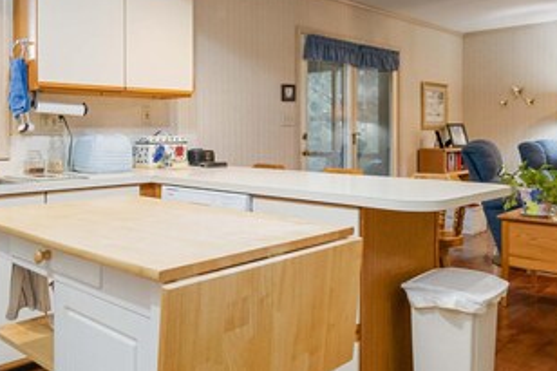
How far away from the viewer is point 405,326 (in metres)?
2.59

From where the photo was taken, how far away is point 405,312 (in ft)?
8.51

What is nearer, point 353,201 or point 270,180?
point 353,201

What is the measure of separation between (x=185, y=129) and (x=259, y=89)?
90cm

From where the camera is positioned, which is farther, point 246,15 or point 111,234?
point 246,15

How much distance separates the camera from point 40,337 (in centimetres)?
164

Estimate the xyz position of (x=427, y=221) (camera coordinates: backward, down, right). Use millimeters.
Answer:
(-2690, 158, 655)

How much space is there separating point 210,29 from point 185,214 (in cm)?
294

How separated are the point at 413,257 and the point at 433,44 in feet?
17.8

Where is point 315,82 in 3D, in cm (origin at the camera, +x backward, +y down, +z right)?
(-556, -100, 34)

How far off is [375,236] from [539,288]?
8.95ft

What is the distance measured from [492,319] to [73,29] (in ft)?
8.37

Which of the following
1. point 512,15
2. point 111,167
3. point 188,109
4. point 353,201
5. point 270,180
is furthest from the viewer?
point 512,15

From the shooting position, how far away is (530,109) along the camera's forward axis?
24.9 ft

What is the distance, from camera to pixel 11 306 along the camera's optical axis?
1.80 metres

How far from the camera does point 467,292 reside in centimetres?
228

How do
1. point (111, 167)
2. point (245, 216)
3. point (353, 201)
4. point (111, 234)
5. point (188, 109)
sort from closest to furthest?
point (111, 234), point (245, 216), point (353, 201), point (111, 167), point (188, 109)

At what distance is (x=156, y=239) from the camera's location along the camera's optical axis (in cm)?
130

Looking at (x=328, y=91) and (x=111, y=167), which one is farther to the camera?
(x=328, y=91)

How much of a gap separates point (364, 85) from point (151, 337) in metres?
5.52

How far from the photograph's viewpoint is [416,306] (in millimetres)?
2379

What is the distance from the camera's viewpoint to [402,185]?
2581 mm

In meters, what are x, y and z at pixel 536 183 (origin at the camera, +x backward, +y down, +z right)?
(-4.06, -0.02, 1.69)
